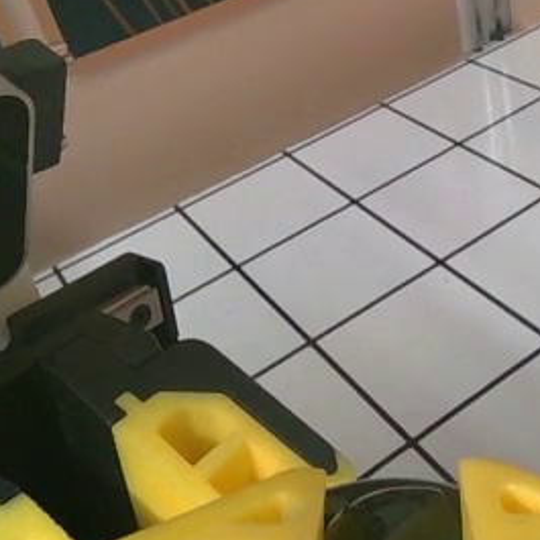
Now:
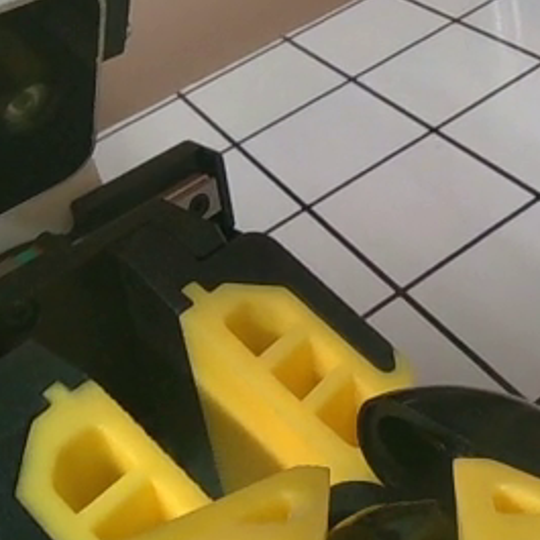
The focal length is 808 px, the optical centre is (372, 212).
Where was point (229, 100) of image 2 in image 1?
[228, 217]
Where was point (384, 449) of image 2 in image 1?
moved
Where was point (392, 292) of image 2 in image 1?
[403, 442]
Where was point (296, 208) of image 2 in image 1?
[300, 342]
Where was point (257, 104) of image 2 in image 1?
[257, 223]
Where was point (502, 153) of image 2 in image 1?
[511, 291]
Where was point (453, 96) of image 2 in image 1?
[456, 224]
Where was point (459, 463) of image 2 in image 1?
on the gripper
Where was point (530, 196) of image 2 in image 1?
out of view
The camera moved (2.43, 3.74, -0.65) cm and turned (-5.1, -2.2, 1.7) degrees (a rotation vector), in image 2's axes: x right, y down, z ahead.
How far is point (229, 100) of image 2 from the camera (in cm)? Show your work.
Match in image 1: (228, 217)
Lens distortion: small
With the camera's turn undone = (228, 217) rotated by (5.1, 2.2, -1.7) degrees = (259, 149)
Parallax in y = 149 − 100 = 49 px
Pixels from centre = 149 − 212 = -63 px
Depth = (focal length × move down − pixels from centre × move ahead) / parallax = (808 × 3.74 − (-63) × (-0.65)) / 49 = (3021.92 − 40.95) / 49 = 2980.97 / 49 = 60.8 cm
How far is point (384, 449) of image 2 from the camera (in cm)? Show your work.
Match in image 1: it moved, so can't triangulate
Depth by eye ≈ 12.1 cm
